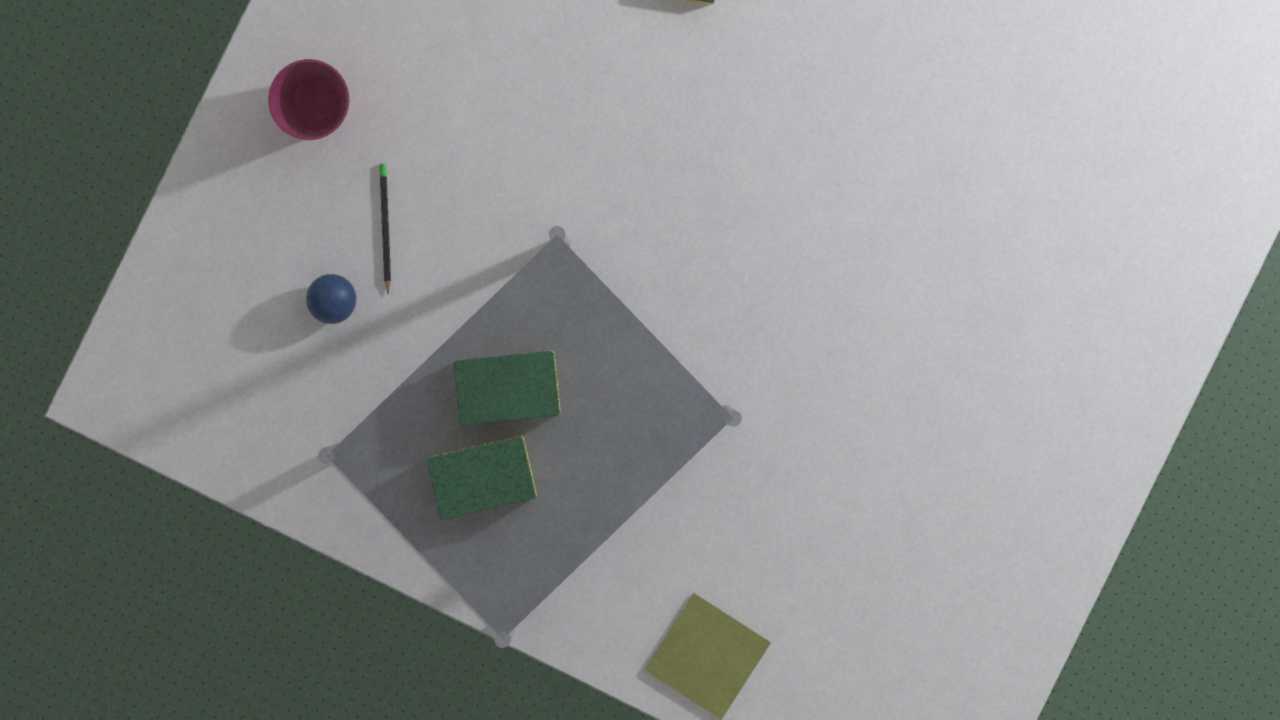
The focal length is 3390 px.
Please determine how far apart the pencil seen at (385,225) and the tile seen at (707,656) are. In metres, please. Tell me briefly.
0.61 m
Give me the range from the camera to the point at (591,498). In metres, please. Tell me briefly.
Somewhere near 3.55 m.
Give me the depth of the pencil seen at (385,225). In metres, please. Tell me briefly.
The pencil seen at (385,225) sits about 3.83 m away.
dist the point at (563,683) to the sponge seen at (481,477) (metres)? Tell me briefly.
I'd say 1.21 m.
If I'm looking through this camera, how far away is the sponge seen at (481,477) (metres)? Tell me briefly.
Approximately 3.52 m.
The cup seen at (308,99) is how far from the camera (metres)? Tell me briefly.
About 3.84 m.
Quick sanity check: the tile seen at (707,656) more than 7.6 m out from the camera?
No.
